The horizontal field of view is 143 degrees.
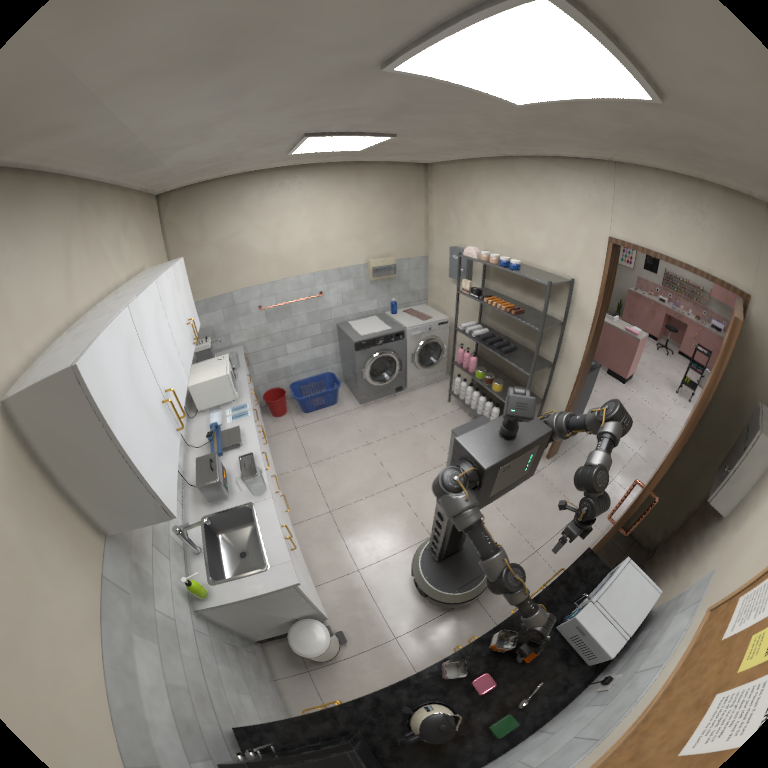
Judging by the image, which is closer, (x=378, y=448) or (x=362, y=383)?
(x=378, y=448)

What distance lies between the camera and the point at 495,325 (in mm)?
2977

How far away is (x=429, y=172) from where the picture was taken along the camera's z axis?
300.9 cm

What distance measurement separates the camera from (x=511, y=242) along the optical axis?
7.908ft

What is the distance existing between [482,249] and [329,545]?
119.55 inches

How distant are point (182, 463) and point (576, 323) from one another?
10.018 feet

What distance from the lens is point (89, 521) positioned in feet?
1.89

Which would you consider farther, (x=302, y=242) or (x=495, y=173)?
(x=302, y=242)

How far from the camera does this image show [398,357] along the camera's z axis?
3.44 metres

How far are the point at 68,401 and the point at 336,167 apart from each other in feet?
10.39

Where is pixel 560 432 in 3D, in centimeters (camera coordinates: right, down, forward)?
(66.6, 18.3, 101.9)

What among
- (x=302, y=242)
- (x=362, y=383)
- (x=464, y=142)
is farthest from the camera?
(x=362, y=383)

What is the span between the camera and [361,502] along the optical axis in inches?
98.08

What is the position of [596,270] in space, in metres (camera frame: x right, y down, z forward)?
(1.548, -0.827, 1.757)

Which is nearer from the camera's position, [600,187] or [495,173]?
[600,187]

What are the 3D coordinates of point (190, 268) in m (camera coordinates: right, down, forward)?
(-1.925, -1.149, 2.485)

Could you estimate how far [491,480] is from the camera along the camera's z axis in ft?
3.16

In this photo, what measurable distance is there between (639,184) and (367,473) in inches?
125.34

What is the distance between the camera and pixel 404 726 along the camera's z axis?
1.967ft

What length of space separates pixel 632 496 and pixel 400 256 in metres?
3.70

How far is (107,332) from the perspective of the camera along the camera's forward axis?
0.59 m

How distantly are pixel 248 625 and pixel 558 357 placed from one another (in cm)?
296.8

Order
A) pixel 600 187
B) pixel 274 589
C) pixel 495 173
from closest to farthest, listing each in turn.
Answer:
pixel 274 589, pixel 600 187, pixel 495 173
